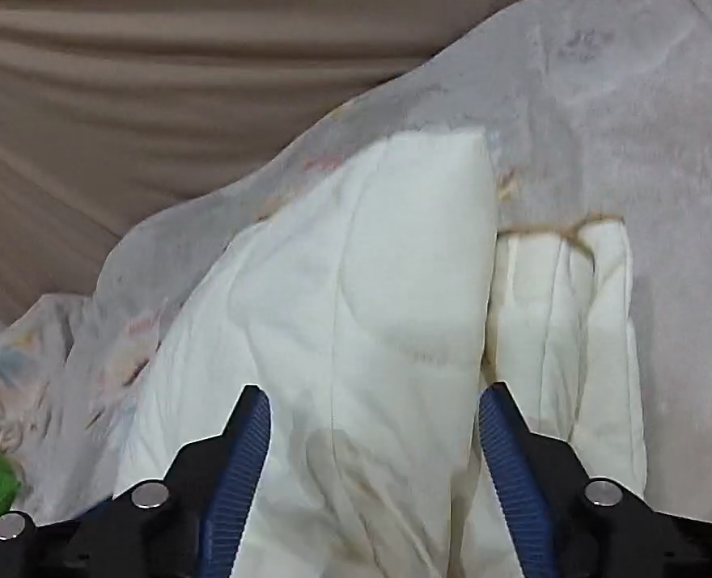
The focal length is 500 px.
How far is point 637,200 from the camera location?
0.272 m

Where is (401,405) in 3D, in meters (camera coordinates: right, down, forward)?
(0.014, 0.036, 0.151)

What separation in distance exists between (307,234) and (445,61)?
474 mm

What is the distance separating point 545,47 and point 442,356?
1.415 feet

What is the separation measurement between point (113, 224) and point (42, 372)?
347 mm

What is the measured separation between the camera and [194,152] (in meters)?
0.675

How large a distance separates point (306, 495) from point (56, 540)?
0.274 feet

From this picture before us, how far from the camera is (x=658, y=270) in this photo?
0.759ft

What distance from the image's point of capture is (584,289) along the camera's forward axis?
0.180 m

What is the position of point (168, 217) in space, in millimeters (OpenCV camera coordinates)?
(-296, -111, 748)

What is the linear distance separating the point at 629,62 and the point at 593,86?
0.141ft

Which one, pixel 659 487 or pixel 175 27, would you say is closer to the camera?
pixel 659 487

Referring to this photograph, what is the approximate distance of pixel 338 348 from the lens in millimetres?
161

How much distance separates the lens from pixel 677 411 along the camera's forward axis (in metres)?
0.175

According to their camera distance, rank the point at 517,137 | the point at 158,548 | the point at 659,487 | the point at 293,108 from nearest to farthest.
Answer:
the point at 158,548
the point at 659,487
the point at 517,137
the point at 293,108

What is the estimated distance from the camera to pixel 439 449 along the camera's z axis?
0.484ft

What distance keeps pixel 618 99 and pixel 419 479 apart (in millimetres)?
346

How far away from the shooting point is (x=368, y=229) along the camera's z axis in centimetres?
17.8

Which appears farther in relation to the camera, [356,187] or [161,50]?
[161,50]

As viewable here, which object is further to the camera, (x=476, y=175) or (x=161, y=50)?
(x=161, y=50)

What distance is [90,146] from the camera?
2.066 ft

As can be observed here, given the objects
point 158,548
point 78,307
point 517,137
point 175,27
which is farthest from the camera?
point 78,307

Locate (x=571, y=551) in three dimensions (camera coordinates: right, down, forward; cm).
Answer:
(3.3, 4.2, 6.6)
